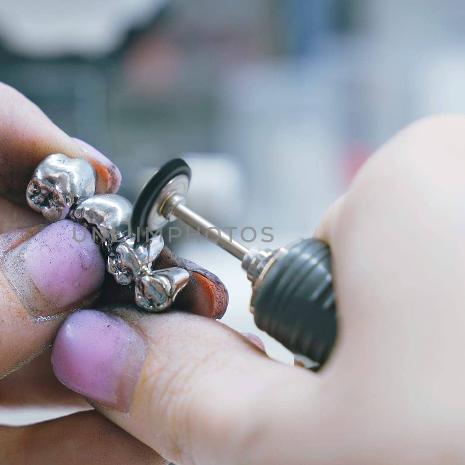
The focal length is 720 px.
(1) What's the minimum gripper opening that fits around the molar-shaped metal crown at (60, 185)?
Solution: 0.4 in
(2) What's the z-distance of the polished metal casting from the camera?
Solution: 4.1 in
